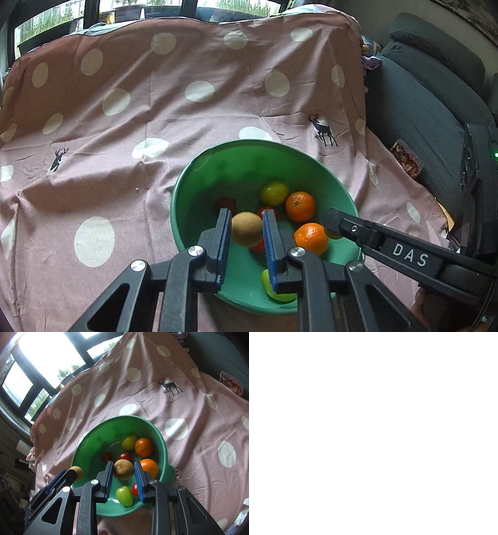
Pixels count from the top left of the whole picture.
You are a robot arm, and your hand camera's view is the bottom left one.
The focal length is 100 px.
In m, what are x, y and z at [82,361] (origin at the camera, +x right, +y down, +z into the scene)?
(-0.483, -0.910, 0.767)

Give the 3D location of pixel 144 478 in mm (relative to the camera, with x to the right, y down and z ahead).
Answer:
(20, 38, 85)

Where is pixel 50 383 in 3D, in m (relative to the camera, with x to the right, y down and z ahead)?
(-0.892, -0.675, 0.750)

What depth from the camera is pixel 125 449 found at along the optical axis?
233 millimetres

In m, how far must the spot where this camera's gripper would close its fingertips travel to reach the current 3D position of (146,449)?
0.077

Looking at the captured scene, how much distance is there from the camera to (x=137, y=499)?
6.26 inches

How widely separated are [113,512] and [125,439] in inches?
6.30

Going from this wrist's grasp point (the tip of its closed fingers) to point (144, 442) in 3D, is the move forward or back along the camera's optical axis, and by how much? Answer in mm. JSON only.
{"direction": "forward", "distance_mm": 64}

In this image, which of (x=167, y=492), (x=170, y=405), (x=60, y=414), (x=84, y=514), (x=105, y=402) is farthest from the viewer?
(x=60, y=414)

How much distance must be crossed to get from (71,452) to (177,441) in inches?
13.14

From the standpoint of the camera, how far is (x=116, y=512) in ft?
0.376

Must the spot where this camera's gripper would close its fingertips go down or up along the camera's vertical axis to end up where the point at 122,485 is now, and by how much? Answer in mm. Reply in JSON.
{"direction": "down", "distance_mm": 69}

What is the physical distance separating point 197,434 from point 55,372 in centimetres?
142.0

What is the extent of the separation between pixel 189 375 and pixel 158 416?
0.263 meters

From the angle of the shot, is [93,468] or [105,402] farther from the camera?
[105,402]

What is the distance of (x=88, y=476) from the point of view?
0.726 ft

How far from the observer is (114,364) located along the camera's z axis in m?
0.372

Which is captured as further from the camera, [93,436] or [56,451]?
[56,451]

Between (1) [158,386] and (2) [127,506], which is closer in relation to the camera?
(2) [127,506]

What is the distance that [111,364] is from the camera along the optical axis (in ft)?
1.229

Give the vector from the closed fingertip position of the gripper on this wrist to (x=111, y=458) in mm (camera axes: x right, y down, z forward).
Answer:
(-34, 12, 111)

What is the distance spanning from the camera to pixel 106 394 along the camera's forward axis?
40.7 cm

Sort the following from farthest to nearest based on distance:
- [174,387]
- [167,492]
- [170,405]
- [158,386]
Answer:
[158,386], [174,387], [170,405], [167,492]

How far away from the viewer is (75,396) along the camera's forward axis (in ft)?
1.446

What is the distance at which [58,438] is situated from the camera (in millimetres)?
483

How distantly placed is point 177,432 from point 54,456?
565 millimetres
